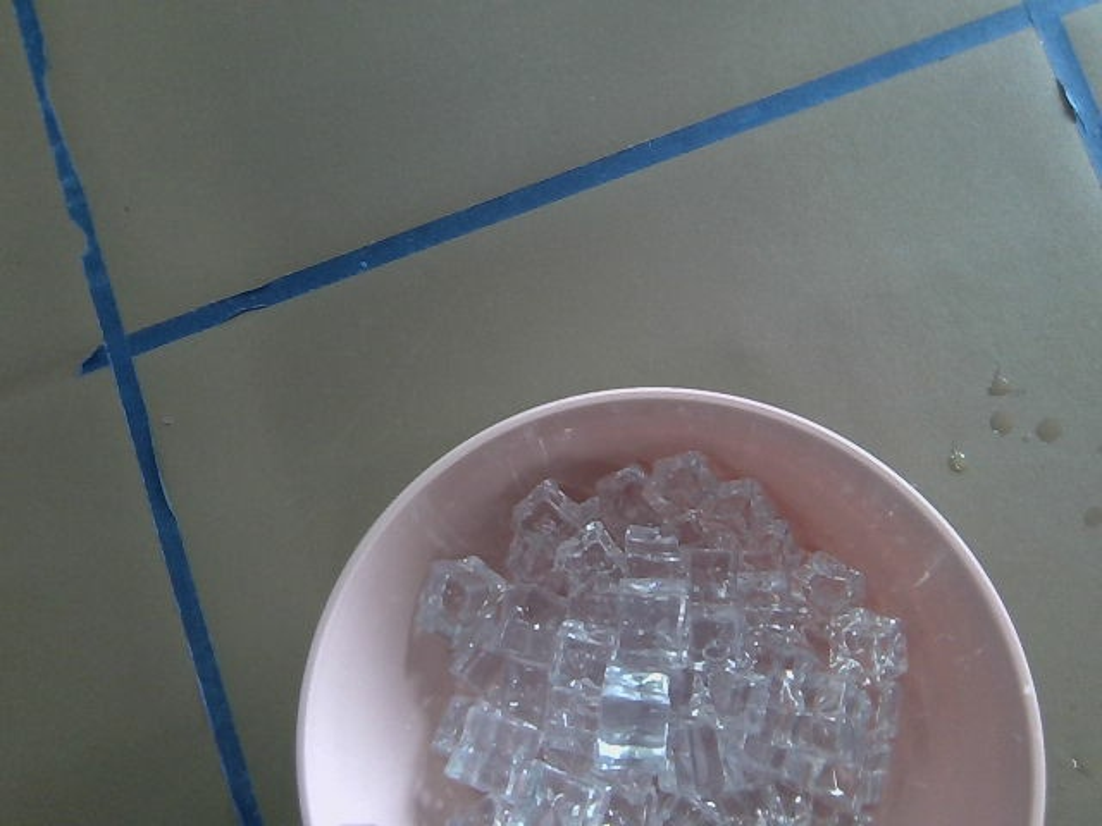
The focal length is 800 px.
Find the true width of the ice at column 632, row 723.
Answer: 2.2 cm
